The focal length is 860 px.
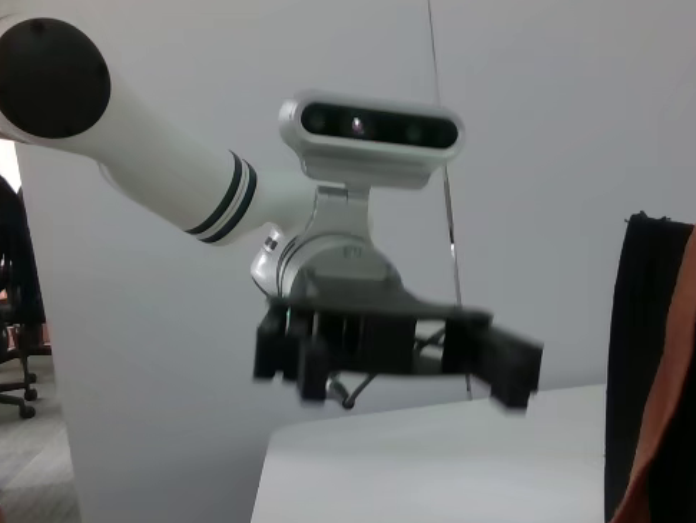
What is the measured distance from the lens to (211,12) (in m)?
0.839

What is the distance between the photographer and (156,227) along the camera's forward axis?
86.4 centimetres

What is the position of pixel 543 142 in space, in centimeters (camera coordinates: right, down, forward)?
(19.5, -11.8, 86.6)

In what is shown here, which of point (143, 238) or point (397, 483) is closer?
point (397, 483)

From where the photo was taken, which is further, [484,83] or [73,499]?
[73,499]

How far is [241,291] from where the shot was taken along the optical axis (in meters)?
0.876

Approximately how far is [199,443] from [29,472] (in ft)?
7.167

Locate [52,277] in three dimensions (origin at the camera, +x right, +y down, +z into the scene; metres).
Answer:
(-0.293, 0.016, 0.868)

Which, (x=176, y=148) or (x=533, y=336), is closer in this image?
(x=176, y=148)

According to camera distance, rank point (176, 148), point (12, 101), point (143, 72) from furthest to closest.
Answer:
point (143, 72), point (176, 148), point (12, 101)

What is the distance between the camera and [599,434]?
2.523ft

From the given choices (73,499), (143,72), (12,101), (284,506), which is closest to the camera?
(12,101)

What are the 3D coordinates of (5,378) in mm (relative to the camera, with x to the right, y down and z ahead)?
(-1585, 545, 4055)

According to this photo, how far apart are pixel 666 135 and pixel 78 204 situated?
1.923 ft

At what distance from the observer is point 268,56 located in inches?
33.31

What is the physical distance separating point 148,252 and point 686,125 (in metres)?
0.551

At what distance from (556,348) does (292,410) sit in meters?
0.280

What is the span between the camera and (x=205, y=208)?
53.2 cm

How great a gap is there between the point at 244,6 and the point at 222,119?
108mm

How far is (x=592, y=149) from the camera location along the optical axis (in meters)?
0.869

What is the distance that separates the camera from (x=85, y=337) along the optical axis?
87.7cm

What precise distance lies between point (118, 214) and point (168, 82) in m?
0.138

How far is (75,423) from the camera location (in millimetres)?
888
